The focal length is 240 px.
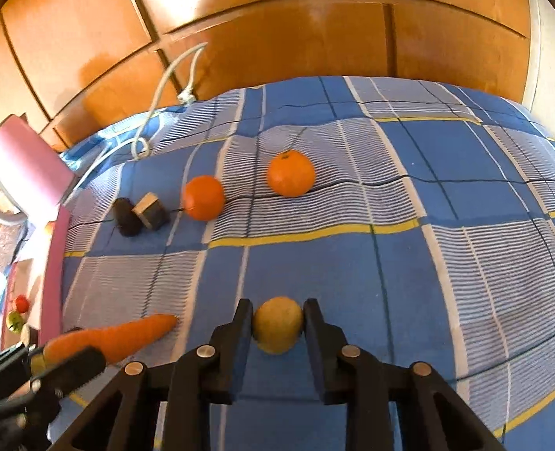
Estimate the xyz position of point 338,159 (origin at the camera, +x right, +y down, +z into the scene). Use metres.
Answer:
(0.056, -0.061, 0.210)

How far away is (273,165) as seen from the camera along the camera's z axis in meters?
0.188

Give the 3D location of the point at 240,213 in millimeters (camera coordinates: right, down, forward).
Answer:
(-30, -10, 196)

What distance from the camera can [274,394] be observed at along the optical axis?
0.341 ft

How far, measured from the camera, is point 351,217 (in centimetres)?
16.8

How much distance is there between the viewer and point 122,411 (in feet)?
0.132

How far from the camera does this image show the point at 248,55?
0.325 metres

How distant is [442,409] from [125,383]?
0.098m

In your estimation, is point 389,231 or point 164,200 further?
point 164,200

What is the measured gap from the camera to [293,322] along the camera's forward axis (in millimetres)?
108

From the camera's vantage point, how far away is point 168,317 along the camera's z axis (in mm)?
144

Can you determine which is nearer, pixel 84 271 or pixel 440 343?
pixel 440 343

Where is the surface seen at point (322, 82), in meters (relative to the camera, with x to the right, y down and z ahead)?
(0.067, -0.218, 0.313)

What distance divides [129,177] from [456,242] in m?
0.358

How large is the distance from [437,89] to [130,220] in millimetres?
456

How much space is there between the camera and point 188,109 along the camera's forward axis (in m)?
0.369

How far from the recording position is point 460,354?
89mm

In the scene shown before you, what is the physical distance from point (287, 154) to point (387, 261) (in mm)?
109

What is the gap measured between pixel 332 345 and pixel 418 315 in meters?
0.069

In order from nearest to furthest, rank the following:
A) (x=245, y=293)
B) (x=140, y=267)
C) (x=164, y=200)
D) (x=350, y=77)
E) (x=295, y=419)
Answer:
(x=295, y=419) → (x=245, y=293) → (x=140, y=267) → (x=164, y=200) → (x=350, y=77)

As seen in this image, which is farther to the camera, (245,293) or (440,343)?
(245,293)

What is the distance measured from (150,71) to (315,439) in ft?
1.737

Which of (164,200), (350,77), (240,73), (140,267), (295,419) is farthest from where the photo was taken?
(240,73)
